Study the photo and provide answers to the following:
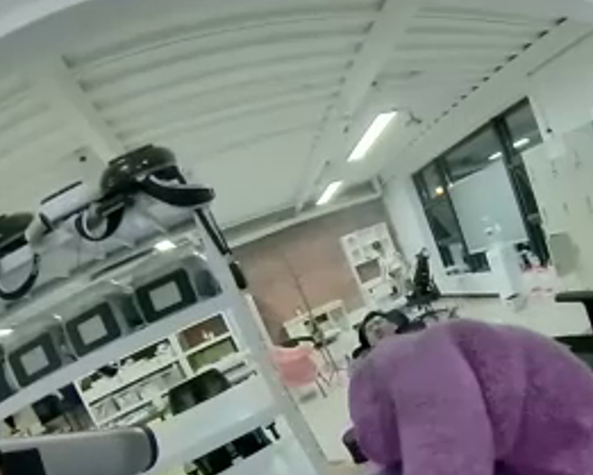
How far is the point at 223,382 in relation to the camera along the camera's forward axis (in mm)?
1865

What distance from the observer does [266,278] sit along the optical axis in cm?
584.1

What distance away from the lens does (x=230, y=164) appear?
4.139 m

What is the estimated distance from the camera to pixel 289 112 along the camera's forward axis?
3385 mm

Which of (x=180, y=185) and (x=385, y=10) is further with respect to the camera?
(x=385, y=10)

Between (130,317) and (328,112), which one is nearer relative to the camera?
(130,317)

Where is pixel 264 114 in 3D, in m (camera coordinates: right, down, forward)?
(-0.322, -1.099, 3.281)

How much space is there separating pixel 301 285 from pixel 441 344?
18.699ft

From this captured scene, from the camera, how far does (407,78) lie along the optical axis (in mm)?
3256

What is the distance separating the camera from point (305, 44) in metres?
2.424

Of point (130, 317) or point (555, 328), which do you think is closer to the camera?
point (130, 317)

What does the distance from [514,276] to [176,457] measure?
4.137 meters

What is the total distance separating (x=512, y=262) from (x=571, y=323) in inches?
62.07

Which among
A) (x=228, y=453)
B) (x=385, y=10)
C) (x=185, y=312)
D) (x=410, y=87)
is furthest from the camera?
(x=410, y=87)

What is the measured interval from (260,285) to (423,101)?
370.6 cm

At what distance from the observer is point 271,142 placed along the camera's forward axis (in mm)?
3918

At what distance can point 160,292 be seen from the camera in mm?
1402

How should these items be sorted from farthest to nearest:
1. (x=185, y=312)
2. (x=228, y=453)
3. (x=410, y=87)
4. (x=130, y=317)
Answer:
(x=410, y=87), (x=228, y=453), (x=130, y=317), (x=185, y=312)

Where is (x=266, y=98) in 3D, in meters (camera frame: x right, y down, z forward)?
(-0.290, -1.151, 3.022)

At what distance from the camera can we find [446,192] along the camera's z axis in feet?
16.624

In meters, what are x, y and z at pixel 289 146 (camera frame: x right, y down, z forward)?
(-0.106, -1.042, 4.174)

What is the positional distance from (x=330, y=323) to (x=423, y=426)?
18.568ft

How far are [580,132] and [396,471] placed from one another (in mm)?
3282
